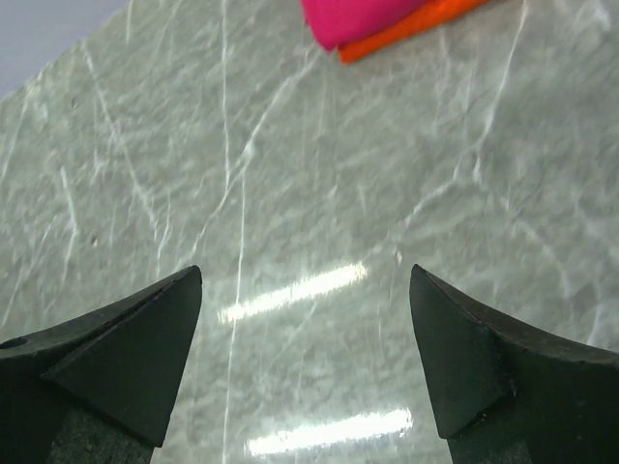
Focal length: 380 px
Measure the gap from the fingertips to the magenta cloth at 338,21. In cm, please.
Around 25.1 centimeters to the magenta cloth at 338,21.
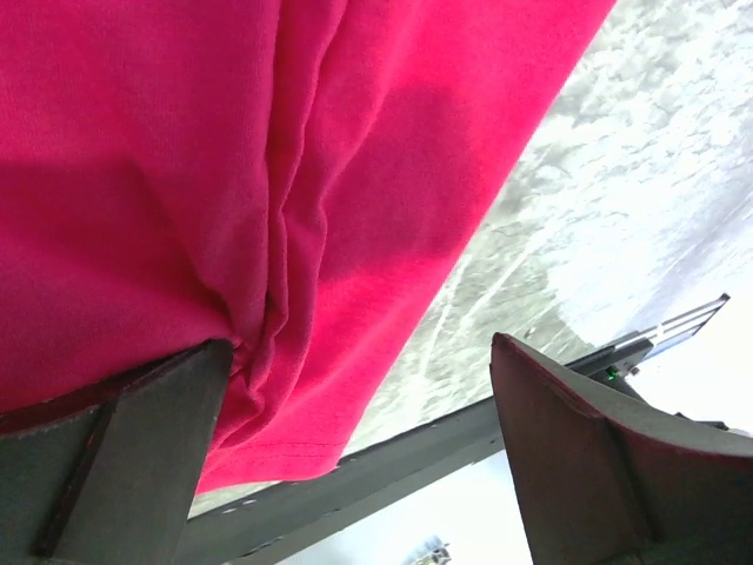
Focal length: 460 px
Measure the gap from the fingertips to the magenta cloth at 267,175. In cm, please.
Around 6.3 centimeters to the magenta cloth at 267,175.
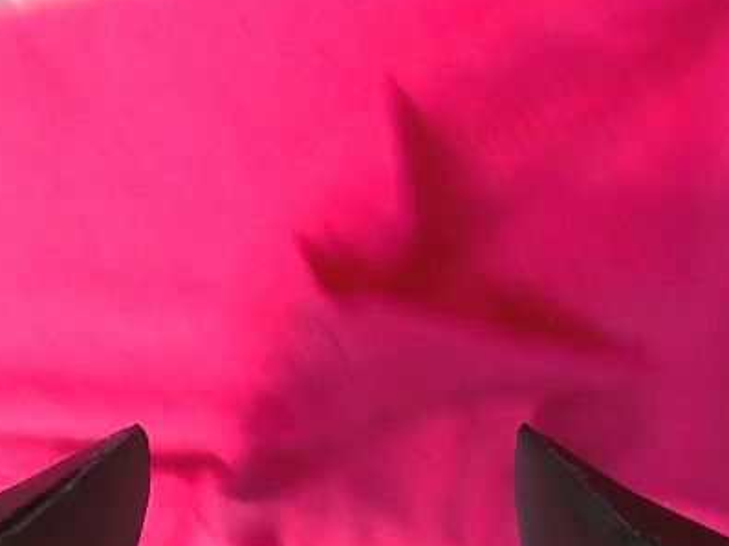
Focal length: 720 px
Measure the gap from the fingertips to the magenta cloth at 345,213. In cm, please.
Around 4.8 centimeters to the magenta cloth at 345,213.
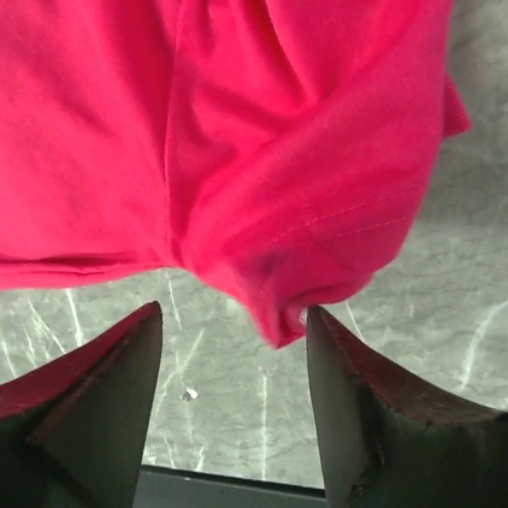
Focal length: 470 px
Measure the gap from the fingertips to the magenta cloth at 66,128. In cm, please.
Around 12.5 centimeters to the magenta cloth at 66,128.
